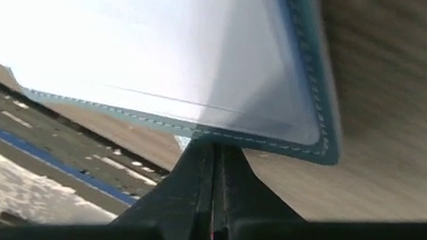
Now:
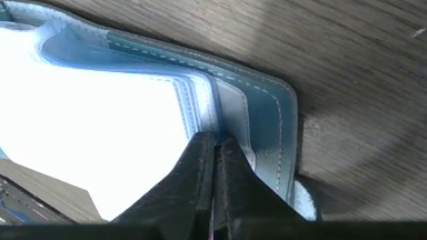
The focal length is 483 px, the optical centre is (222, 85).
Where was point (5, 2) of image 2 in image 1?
out of view
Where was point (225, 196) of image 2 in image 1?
on the gripper
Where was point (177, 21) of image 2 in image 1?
out of view
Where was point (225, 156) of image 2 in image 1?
on the gripper
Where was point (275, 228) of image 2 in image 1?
on the gripper
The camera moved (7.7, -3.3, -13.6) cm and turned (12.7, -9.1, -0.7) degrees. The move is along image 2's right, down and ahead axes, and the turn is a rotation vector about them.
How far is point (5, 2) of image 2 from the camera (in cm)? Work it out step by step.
Same point in image 1: out of view, so can't triangulate
Depth ≈ 15.6 cm
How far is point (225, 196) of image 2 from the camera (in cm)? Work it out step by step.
Same point in image 1: it moves with the camera, so can't triangulate
Depth ≈ 9.2 cm
